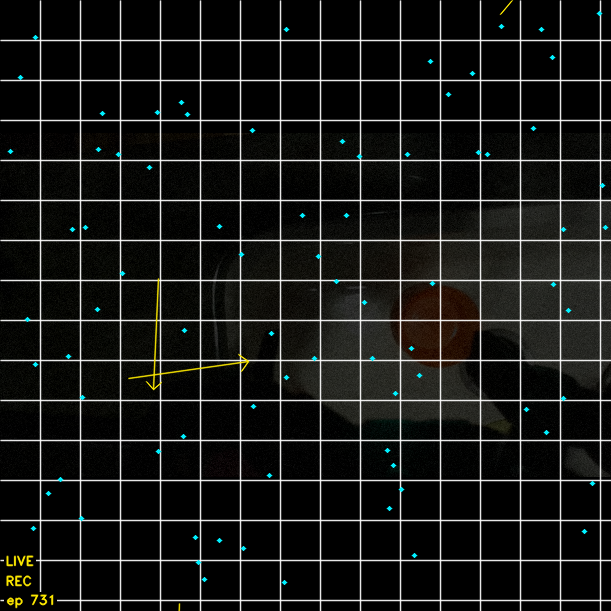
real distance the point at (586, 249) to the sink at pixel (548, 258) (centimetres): 4.5
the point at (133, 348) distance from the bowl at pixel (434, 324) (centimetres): 41.4
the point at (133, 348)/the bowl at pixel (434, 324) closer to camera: point at (133, 348)
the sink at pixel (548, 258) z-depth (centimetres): 51.6
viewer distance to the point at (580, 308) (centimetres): 51.6
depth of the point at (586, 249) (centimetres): 49.2
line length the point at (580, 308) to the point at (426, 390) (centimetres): 25.3
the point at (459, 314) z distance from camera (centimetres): 52.8
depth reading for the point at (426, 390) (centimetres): 55.0
